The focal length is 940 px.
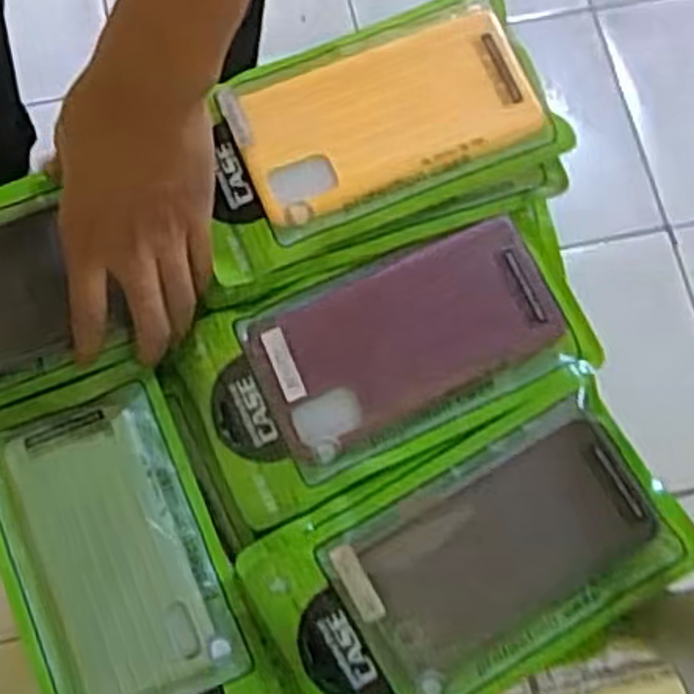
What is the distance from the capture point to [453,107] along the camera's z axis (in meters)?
0.519

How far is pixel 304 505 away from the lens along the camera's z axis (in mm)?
494

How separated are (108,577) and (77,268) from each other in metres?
0.162

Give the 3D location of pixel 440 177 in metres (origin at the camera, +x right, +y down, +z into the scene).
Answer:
(0.050, -0.091, 0.510)

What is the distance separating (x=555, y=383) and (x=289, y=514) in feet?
0.508

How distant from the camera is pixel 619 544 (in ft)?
1.635

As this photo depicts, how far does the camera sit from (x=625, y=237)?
1214 mm

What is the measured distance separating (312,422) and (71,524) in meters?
0.138

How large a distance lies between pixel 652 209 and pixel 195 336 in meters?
0.826

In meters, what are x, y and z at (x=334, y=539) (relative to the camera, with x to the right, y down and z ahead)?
(-0.007, 0.097, 0.481)

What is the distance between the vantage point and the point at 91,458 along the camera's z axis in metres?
0.496

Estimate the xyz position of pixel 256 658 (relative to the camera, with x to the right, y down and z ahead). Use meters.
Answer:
(-0.047, 0.160, 0.489)

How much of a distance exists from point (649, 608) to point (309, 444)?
19.1 centimetres

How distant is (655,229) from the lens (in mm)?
1183

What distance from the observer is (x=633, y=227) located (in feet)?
3.951

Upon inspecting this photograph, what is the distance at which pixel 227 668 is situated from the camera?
0.484m

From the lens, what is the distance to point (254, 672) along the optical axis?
0.487 meters

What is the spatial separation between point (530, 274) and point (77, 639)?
1.001 feet
